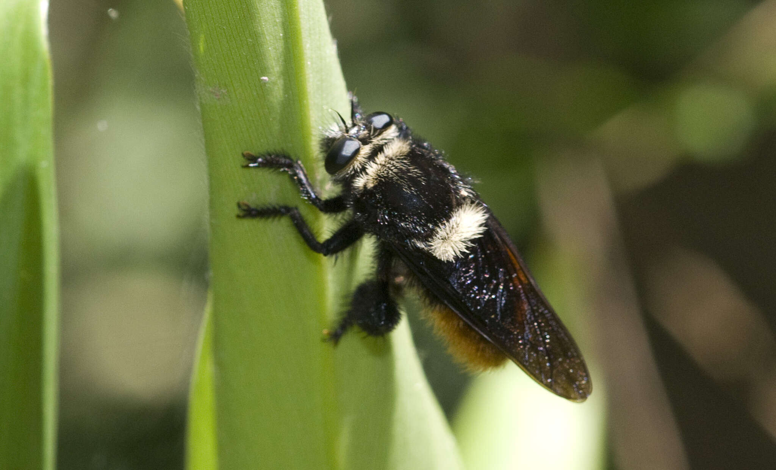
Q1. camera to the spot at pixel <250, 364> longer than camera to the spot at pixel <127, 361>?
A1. no

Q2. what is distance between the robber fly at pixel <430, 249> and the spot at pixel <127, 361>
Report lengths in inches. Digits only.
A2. 1.6

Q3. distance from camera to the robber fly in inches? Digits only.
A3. 2.1

